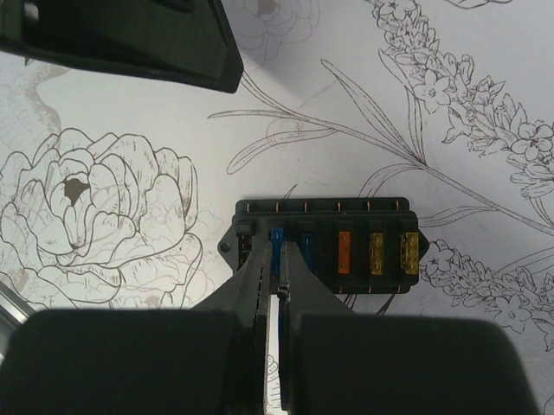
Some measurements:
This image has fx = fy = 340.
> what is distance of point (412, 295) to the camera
19.1 cm.
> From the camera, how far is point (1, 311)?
20.5 cm.
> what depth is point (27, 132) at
20.2 cm.
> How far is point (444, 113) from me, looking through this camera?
18.9 cm.
